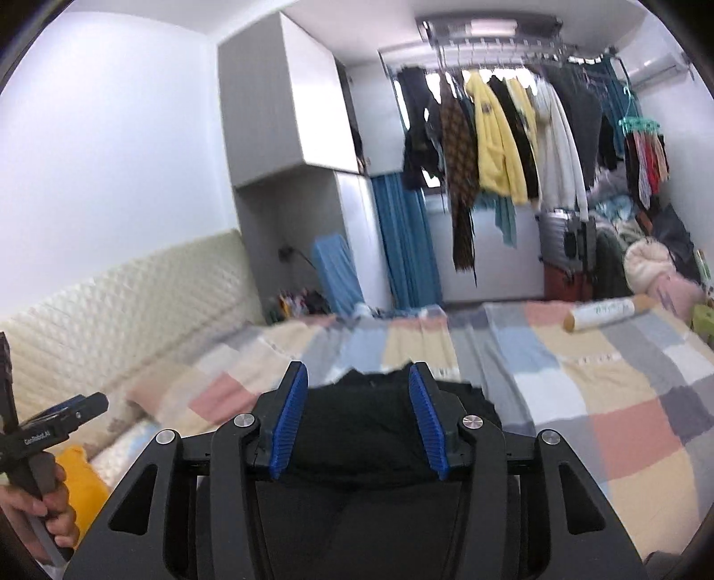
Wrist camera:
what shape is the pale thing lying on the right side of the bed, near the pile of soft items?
It's a long cylinder.

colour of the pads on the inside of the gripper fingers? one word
Blue

I'd like the distance from the camera to the spot at pixel [394, 128]. (Unit: centimeters) Write numbers in words.
one hundred eighty-two centimetres

Looking at this photo, what's the depth of the checked bedspread seen at [580, 392] in centimeters? Write numbers in words.
forty-three centimetres

Tell me if the black garment seen at [357, 428] is beyond 55 centimetres from the camera.
no

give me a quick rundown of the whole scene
It's a bedroom seen past a black gripper, with a patchwork-style checked bedspread and a padded headboard along the left wall. Clothes hang from a rack near the ceiling at the back, with a suitcase and piled soft items below. A hand at the left edge holds a black handheld device.

Where along the depth axis is the spot at pixel [400, 478], counting from the camera in centimeters? Write numbers in words.
thirty-five centimetres

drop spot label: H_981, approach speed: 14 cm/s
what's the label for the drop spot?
The drop spot label is H_981.

